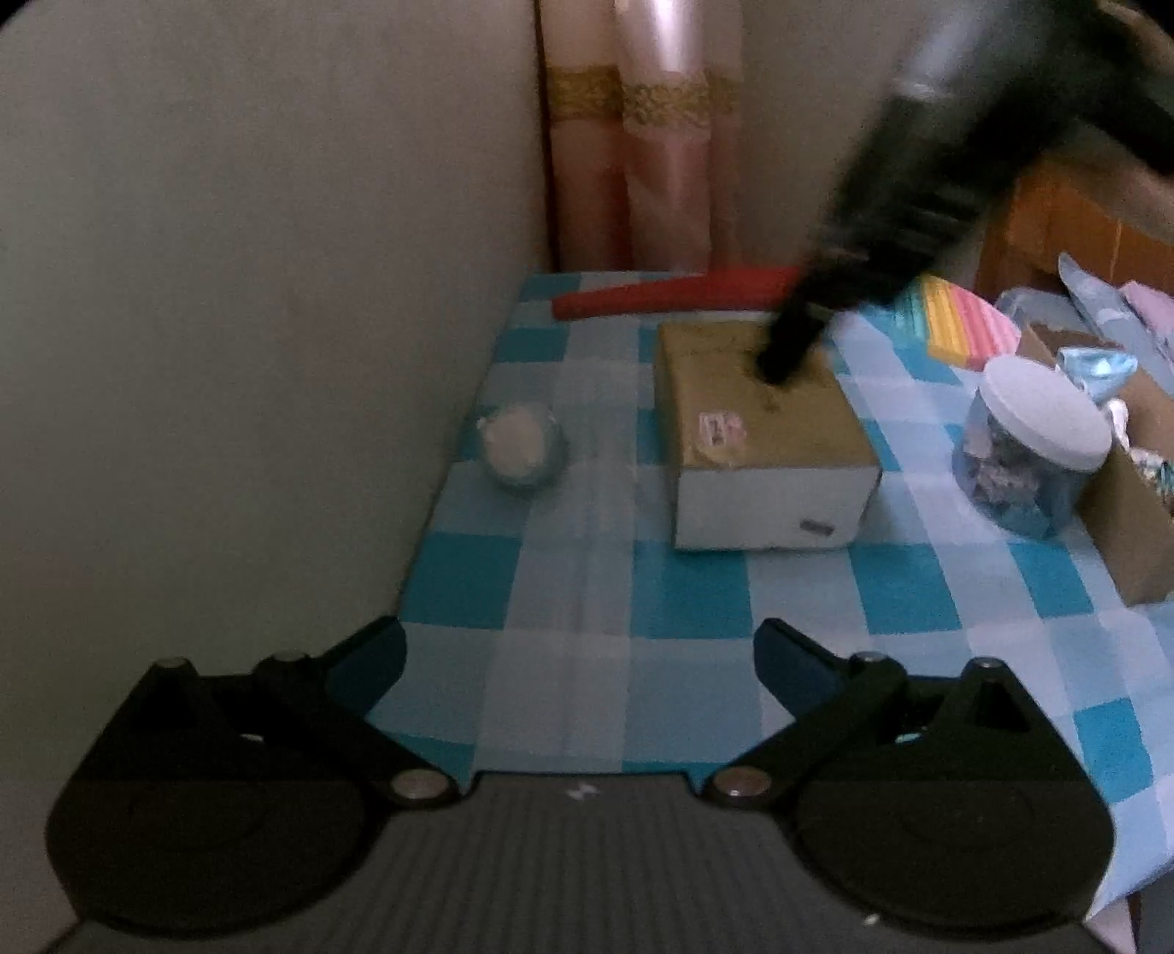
Operator: Is the pale blue-and-white plush sheep more than 6 cm wide, edge to edge? Yes or no?
Robot: no
Operator: From the camera's point of view, which is nearer: the white-lidded jar or the red strip? Answer in a sentence.
Robot: Of the white-lidded jar and the red strip, the lower depth value goes to the white-lidded jar.
Operator: Given the checked tablecloth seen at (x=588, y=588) and the rainbow pop-it mat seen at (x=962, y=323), return the one closer to the camera. Answer in a sentence.
Robot: Comparing the checked tablecloth with the rainbow pop-it mat, the nearer to the camera is the checked tablecloth.
